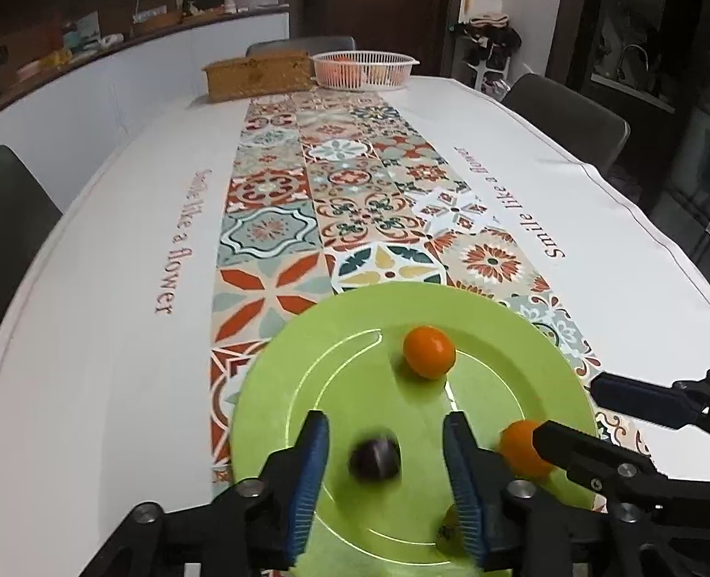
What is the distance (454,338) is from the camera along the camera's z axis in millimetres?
242

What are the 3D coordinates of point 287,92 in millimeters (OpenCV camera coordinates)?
(-170, -479, 782)

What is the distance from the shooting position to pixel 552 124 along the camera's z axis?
2.055ft

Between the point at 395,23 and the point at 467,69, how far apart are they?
1.768 ft

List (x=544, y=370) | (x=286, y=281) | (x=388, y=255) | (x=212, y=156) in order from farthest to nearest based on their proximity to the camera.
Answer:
(x=212, y=156) → (x=388, y=255) → (x=286, y=281) → (x=544, y=370)

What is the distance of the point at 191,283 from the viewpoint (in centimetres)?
30.1

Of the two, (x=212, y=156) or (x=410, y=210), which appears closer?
(x=410, y=210)

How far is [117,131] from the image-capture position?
4.393 feet

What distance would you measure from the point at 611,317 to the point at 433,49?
2312mm

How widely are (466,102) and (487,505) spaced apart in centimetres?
87.7

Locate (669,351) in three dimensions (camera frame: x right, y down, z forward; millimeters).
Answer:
(293, 50, 240)

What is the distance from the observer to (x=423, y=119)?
24.40 inches

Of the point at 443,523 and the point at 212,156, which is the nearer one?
the point at 443,523

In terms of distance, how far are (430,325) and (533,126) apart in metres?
0.645

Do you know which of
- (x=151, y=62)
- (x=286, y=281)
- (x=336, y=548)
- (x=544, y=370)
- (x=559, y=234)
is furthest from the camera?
(x=151, y=62)

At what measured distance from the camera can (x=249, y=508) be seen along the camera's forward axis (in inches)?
2.63

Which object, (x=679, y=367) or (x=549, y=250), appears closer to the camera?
(x=679, y=367)

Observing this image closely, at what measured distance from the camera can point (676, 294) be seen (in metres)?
0.299

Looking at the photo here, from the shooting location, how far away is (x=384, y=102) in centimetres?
69.5

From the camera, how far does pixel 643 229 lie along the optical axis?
0.393 m

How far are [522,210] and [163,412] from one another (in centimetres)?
41.3

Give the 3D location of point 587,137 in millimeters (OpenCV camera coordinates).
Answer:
(429, -303, 545)

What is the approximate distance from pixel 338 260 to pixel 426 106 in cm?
54.9
